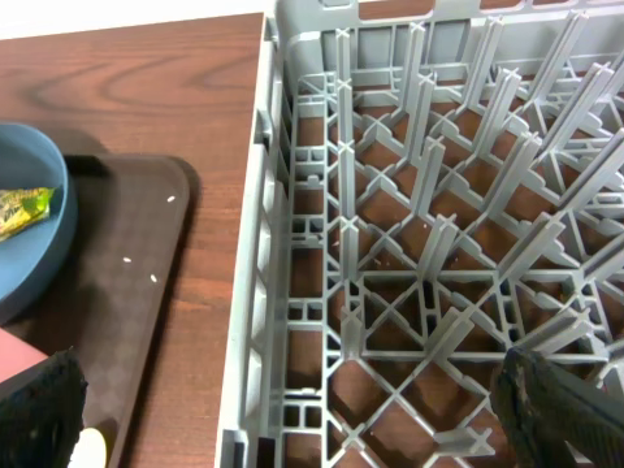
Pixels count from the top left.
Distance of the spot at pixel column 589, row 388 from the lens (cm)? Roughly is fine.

It's 8 cm away.

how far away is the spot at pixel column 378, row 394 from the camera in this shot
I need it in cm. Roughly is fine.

The depth is 27 cm.

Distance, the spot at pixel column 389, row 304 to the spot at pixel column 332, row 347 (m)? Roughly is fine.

Best guess: 0.05 m.

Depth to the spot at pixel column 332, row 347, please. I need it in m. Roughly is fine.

Maybe 0.28 m.

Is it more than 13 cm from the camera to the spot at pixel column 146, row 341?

yes

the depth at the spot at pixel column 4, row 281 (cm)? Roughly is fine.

Close to 33 cm.

